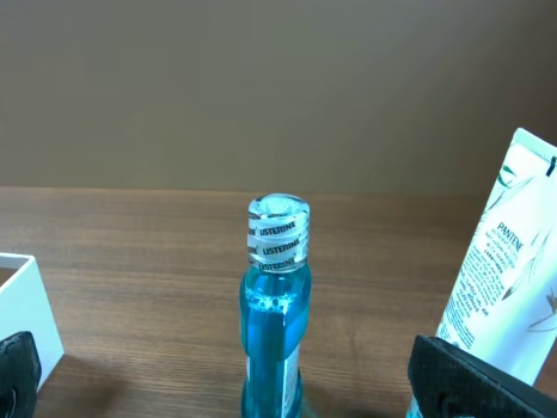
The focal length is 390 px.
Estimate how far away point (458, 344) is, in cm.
19.2
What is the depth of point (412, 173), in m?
0.585
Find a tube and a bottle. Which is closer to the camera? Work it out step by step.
Tube: pixel (525, 265), depth ≈ 16.0 cm
Bottle: pixel (276, 331), depth ≈ 19.4 cm
Depths: 16.0 < 19.4
Answer: tube
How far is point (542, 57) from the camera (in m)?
0.495
